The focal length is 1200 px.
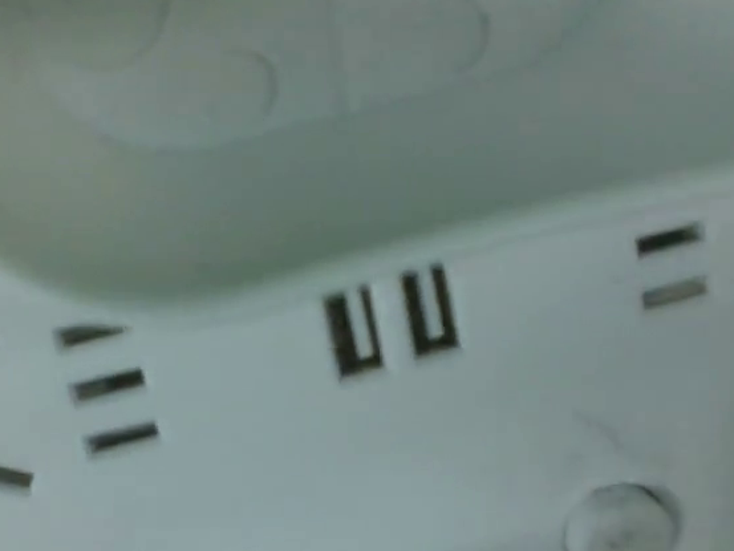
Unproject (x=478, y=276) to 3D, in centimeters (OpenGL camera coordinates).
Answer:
(1.2, 0.0, -13.5)

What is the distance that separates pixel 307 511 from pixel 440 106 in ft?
0.159

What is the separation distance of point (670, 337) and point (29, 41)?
0.257 ft

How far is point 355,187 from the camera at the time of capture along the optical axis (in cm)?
10.6

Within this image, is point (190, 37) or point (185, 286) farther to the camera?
point (190, 37)

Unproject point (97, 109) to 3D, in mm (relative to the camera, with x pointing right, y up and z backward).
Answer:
(-28, 17, -124)

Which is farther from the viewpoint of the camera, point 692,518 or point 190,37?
point 692,518

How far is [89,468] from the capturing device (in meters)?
0.131

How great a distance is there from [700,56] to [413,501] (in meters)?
0.062

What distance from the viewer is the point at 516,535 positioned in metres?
0.143

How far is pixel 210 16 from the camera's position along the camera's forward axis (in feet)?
0.407

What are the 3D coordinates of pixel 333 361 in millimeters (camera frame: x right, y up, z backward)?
(-4, -10, -134)

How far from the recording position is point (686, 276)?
140mm

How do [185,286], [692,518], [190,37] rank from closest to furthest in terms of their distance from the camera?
[185,286], [190,37], [692,518]

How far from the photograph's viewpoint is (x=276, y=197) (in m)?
0.108

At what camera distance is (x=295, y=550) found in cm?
13.8

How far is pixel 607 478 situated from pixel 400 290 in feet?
0.115

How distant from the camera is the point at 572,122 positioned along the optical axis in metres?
0.106

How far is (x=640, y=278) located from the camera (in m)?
0.139

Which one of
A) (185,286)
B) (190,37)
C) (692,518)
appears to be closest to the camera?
(185,286)

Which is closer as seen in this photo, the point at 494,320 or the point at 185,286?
the point at 185,286

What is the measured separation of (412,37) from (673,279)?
0.041 metres
